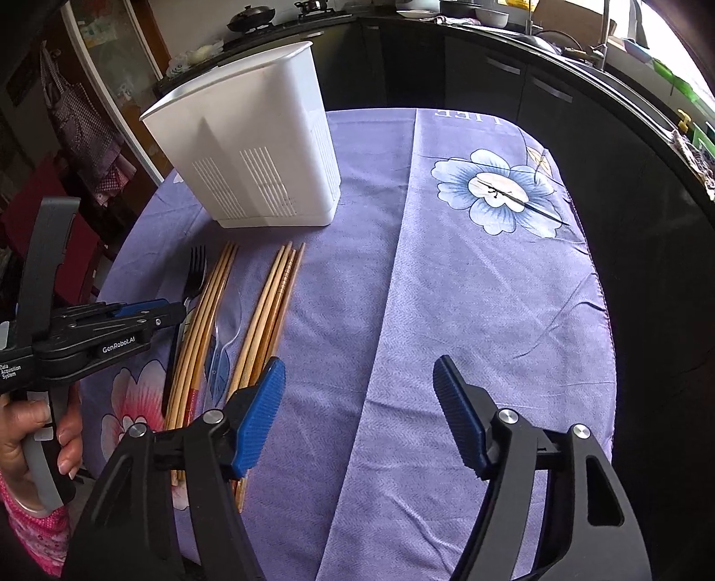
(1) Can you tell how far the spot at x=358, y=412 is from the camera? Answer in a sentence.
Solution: The camera sees the spot at x=358, y=412 at a depth of 17.3 centimeters.
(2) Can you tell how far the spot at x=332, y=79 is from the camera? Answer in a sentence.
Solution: The camera sees the spot at x=332, y=79 at a depth of 138.6 centimeters.
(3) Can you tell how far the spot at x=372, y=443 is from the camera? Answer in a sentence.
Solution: The camera sees the spot at x=372, y=443 at a depth of 16.1 centimeters.
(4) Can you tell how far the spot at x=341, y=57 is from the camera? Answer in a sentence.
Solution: The camera sees the spot at x=341, y=57 at a depth of 125.6 centimeters.
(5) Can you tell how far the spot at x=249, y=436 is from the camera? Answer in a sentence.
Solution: The camera sees the spot at x=249, y=436 at a depth of 7.4 centimeters.
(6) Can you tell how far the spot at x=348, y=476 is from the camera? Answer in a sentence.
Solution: The camera sees the spot at x=348, y=476 at a depth of 15.3 centimeters.
